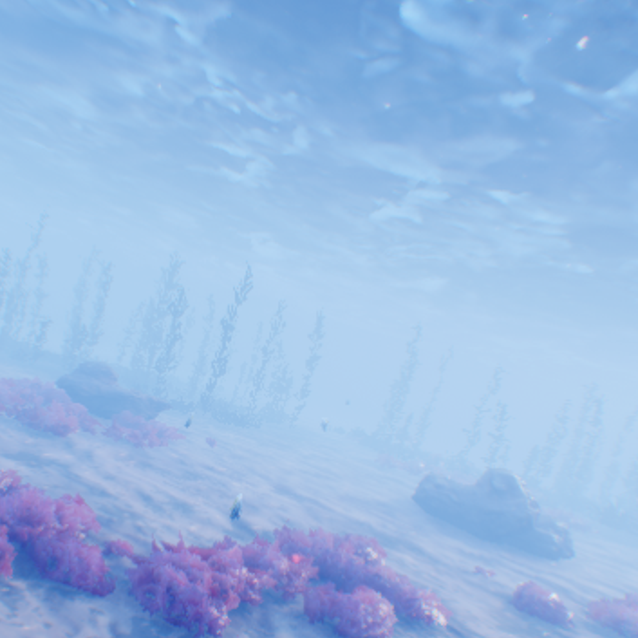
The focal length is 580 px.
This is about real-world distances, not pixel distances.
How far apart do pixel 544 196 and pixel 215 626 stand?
22.7 meters

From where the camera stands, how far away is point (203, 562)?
778 centimetres

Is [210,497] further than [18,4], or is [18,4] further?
[18,4]

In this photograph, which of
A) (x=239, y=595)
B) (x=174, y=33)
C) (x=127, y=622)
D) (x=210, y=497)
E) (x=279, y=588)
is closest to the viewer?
(x=127, y=622)

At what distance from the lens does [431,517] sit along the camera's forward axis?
19638 mm

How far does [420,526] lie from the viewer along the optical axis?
1750cm

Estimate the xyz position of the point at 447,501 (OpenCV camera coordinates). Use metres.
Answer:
(4.30, 6.36, 19.91)

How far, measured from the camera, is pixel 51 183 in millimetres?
45428

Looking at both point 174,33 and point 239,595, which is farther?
point 174,33

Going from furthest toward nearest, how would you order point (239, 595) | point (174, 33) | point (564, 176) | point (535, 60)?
1. point (564, 176)
2. point (174, 33)
3. point (535, 60)
4. point (239, 595)

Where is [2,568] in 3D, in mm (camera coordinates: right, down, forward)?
(-3869, 3043, 6205)

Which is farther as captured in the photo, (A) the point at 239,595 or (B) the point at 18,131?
(B) the point at 18,131

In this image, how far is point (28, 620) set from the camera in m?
5.50

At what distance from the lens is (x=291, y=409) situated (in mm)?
57795

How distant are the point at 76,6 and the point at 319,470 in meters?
18.0

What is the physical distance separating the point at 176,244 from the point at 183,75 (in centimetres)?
3775

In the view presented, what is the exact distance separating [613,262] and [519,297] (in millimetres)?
12136

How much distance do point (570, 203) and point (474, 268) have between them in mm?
13359

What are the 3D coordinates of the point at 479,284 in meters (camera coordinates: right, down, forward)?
(10.57, -1.87, 42.60)

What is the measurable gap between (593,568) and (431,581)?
994 centimetres

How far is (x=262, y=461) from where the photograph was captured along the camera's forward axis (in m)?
20.8

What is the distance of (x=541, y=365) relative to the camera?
76847 millimetres

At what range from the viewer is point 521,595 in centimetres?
1225
